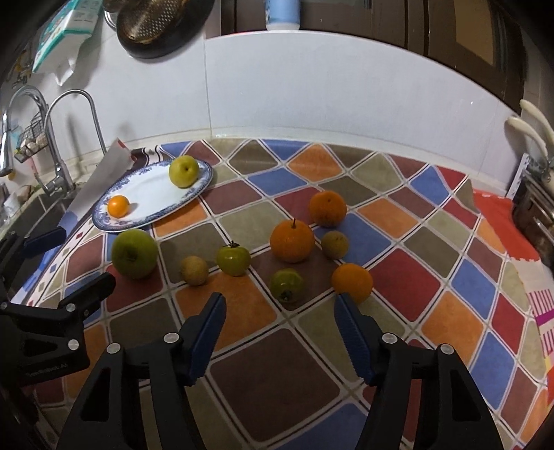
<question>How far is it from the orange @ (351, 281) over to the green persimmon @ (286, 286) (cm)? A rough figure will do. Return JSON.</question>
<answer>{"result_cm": 5}</answer>
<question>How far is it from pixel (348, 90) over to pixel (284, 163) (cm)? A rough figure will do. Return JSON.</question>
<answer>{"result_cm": 18}</answer>
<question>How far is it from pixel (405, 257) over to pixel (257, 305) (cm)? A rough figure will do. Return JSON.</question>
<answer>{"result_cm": 17}</answer>
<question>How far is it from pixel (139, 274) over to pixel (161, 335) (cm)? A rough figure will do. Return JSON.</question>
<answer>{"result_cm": 6}</answer>
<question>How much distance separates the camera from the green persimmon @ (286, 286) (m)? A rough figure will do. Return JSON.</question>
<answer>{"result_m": 0.16}</answer>
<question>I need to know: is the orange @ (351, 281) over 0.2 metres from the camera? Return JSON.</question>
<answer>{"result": false}</answer>
